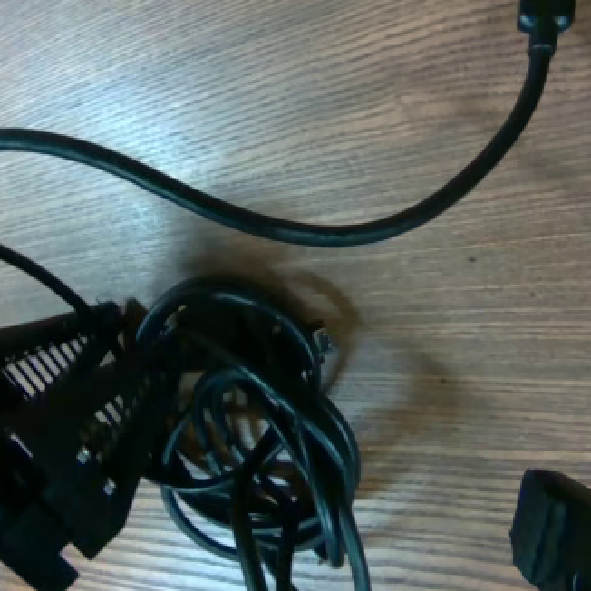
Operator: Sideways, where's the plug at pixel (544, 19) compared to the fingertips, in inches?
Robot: Right 3.3in
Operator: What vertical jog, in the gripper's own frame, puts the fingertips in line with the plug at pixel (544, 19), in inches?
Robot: Up 2.8in
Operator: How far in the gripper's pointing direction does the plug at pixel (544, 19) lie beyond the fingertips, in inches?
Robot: 4.4in
